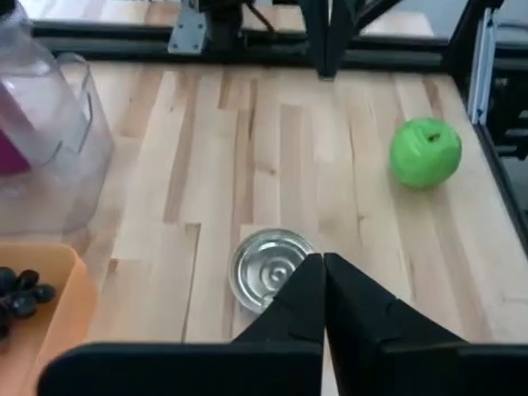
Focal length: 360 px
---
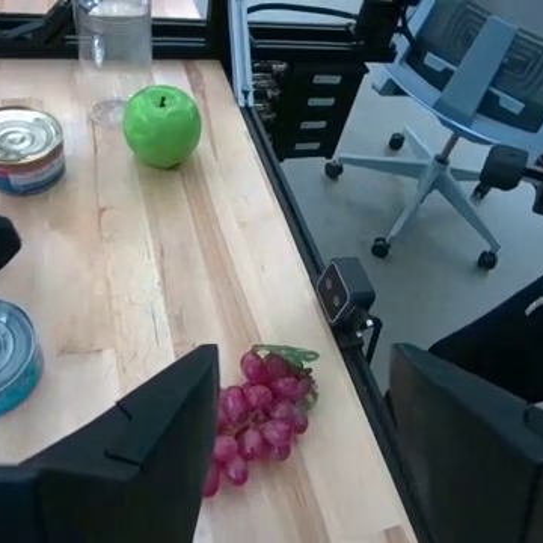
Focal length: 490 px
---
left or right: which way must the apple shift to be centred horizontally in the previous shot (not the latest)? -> left
